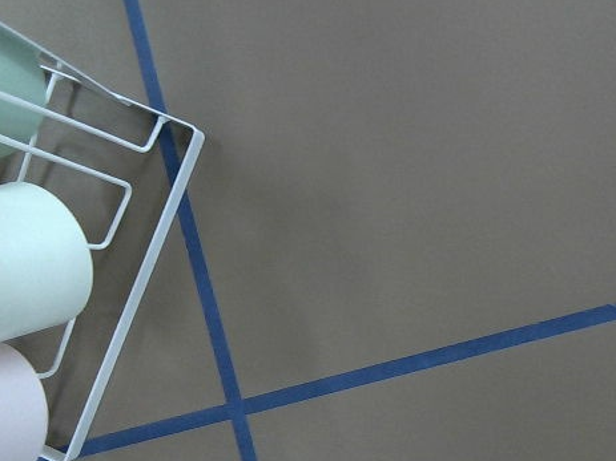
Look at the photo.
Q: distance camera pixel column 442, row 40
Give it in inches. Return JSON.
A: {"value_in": 15.0}
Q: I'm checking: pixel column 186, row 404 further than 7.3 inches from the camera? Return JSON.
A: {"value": true}
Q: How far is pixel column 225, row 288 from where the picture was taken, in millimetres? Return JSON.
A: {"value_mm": 392}
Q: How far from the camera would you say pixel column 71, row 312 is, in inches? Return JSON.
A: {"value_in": 12.3}
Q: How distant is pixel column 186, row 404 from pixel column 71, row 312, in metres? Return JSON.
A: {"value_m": 0.110}
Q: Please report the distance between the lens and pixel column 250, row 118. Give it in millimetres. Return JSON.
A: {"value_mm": 400}
